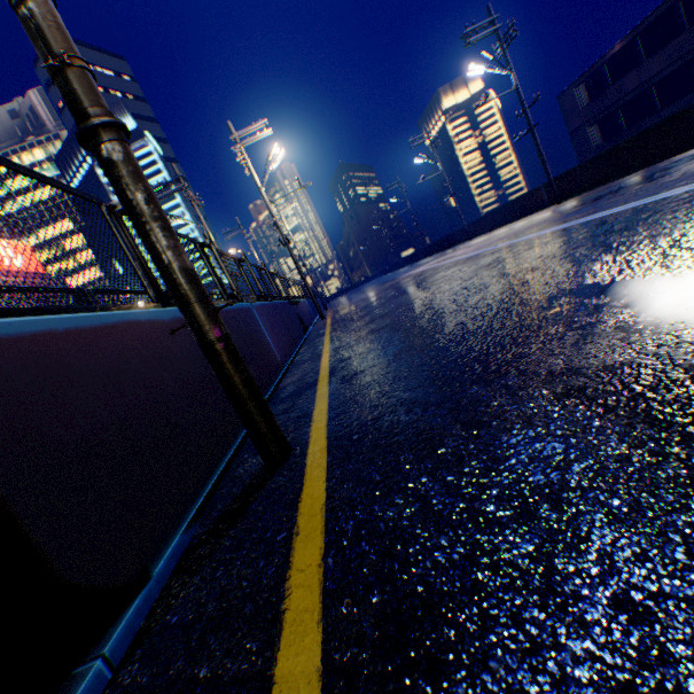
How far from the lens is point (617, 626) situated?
0.71 meters

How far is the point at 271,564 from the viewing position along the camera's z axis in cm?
140

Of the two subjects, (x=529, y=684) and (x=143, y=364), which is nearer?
(x=529, y=684)

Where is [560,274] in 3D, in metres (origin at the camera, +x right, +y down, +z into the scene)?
(2.21, -0.75, 3.83)

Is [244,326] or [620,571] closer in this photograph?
[620,571]

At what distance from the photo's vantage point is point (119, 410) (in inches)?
80.9

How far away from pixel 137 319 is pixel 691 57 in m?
30.9

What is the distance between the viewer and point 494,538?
3.42ft

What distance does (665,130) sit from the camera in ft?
42.3

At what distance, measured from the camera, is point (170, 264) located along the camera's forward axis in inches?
86.5

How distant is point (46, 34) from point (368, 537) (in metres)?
3.00

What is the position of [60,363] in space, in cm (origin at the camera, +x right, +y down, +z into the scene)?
(-142, 8, 181)

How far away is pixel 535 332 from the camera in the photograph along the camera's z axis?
8.30 ft

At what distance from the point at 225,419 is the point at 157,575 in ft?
5.86

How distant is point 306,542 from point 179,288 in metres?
1.61

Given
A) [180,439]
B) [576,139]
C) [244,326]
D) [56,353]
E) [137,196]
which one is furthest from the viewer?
[576,139]

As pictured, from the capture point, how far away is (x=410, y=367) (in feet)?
10.2

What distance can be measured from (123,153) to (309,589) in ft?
7.97

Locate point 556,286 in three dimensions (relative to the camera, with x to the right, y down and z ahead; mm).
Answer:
(1959, -566, 3447)

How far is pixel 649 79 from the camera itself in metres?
22.7

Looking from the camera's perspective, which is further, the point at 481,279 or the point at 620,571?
the point at 481,279

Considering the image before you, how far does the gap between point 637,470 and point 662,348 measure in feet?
2.79

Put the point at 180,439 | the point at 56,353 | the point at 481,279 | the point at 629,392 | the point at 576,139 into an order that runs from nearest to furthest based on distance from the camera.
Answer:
the point at 629,392 → the point at 56,353 → the point at 180,439 → the point at 481,279 → the point at 576,139
